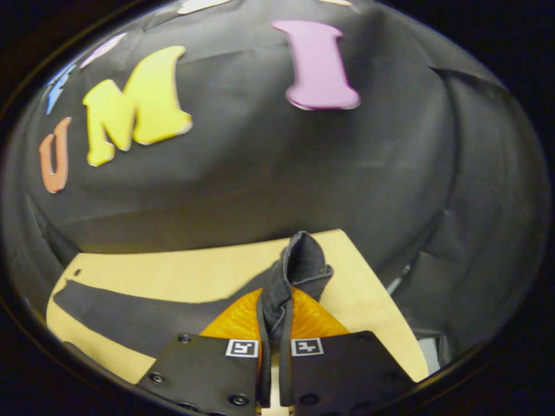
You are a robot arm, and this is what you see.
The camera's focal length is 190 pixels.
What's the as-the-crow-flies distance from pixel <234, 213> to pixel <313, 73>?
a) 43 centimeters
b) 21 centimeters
a
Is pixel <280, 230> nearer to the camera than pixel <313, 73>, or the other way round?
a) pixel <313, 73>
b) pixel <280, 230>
a
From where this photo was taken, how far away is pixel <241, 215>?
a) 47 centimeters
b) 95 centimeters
a
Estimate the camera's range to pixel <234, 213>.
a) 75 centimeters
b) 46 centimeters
b
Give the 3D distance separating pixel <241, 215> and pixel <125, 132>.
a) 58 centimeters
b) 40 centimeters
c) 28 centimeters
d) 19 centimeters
b
